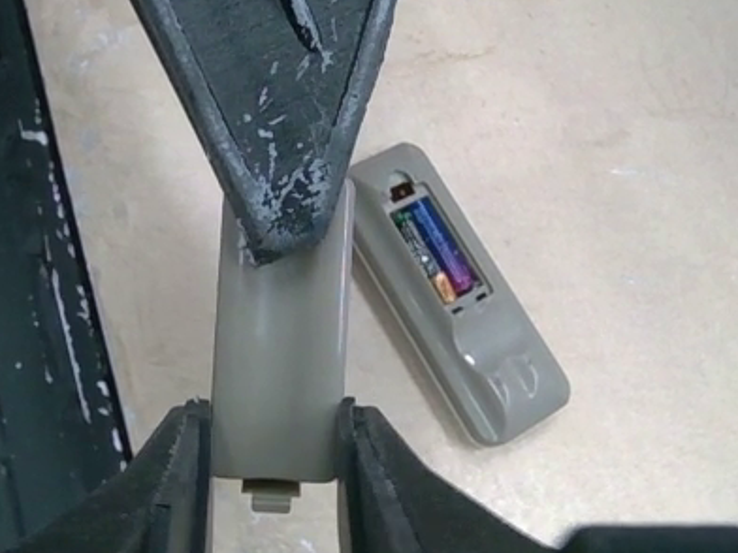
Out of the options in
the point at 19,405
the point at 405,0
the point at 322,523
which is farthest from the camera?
the point at 405,0

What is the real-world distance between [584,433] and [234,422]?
0.837 feet

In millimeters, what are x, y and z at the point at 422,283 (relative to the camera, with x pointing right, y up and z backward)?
(21, -3, -341)

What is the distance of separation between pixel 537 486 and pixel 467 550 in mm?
287

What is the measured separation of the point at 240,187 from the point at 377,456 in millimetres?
52

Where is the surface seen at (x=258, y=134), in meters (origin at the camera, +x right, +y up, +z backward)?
(-0.019, 0.024, -0.136)

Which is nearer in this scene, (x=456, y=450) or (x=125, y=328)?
(x=125, y=328)

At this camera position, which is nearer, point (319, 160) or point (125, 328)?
point (319, 160)

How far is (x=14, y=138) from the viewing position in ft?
1.070

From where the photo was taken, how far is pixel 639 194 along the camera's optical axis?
415 millimetres

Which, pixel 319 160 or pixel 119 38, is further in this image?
pixel 119 38

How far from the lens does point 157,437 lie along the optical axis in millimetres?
113

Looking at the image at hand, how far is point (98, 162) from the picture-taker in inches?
13.27

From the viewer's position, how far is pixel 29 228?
31.7 cm

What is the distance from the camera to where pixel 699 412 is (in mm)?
385

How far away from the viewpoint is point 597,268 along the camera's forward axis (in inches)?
15.50

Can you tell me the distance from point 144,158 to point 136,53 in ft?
0.172

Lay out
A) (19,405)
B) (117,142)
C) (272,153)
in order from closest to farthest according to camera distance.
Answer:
(272,153) < (19,405) < (117,142)

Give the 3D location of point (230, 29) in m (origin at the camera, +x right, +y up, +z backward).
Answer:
(-0.024, 0.042, -0.136)

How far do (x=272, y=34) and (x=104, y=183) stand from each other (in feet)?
0.720

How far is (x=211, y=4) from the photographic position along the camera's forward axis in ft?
0.444

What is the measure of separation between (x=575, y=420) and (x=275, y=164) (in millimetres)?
264

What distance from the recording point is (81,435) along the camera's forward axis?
30.0 centimetres
